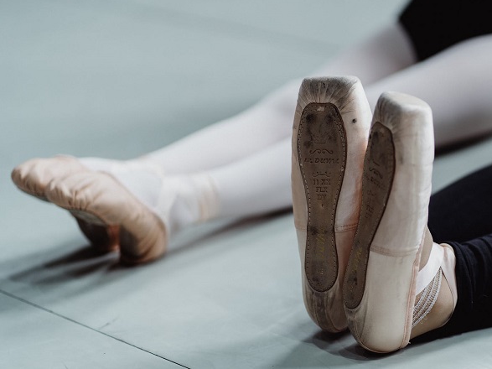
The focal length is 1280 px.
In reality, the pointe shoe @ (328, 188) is 0.062 m wide.
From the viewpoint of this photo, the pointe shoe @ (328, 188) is 1.173 m away.
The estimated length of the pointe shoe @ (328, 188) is 0.230 m.
